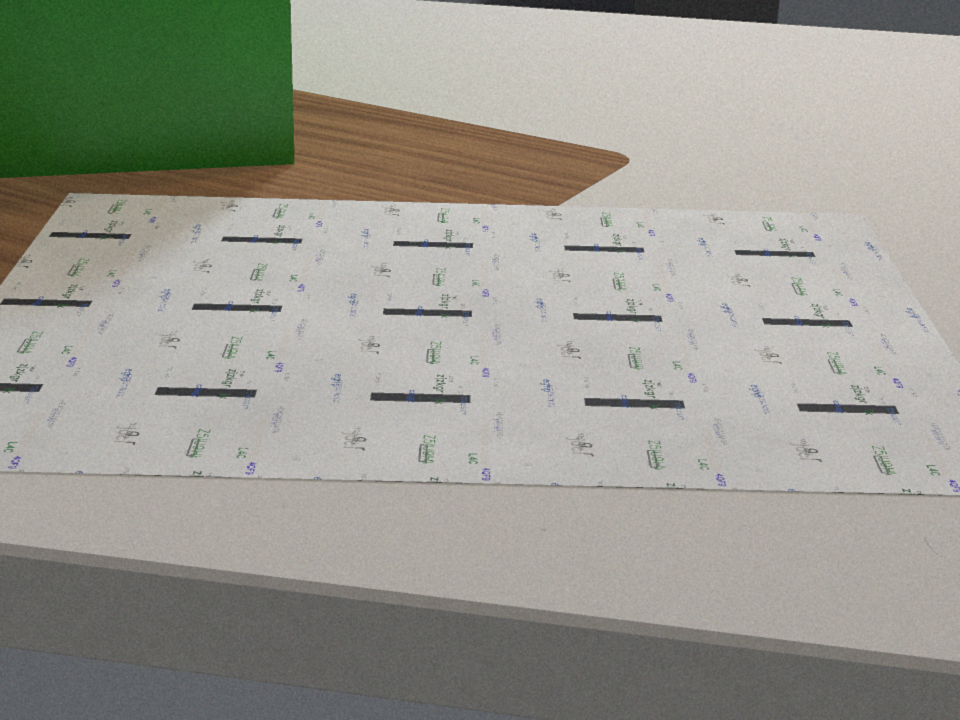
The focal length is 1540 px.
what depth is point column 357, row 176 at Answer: approximately 23.8 inches
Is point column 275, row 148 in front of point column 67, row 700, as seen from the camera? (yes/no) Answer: yes
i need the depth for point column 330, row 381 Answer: approximately 17.2 inches
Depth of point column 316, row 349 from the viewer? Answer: approximately 18.0 inches
